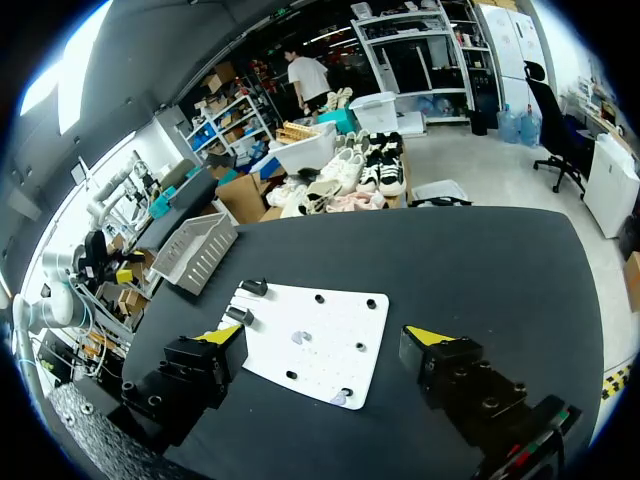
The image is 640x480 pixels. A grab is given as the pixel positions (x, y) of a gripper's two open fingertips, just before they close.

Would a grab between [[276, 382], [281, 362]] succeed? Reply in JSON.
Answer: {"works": false, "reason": "misses"}

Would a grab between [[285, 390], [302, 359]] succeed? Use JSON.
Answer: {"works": true}

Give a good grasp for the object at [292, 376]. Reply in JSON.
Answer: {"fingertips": [[291, 386], [296, 365]]}

